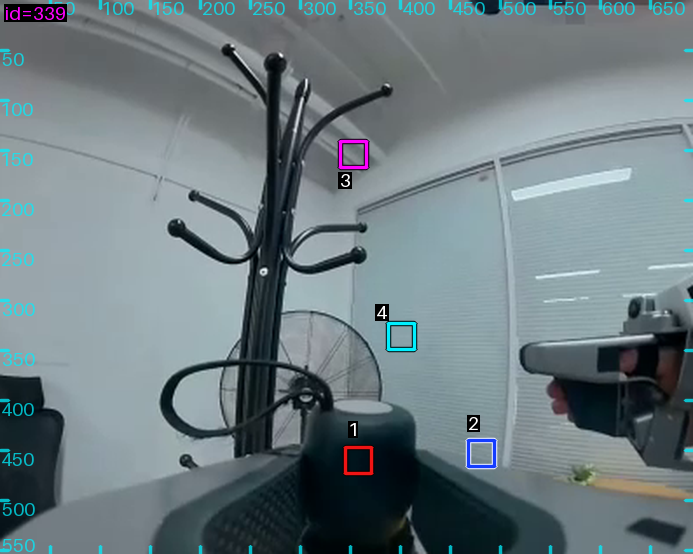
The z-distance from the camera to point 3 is 2.05 m.
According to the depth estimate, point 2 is 1.05 m from the camera.
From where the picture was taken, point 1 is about 0.07 m away.
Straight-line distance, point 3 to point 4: 1.44 m.
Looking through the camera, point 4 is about 1.56 m away.
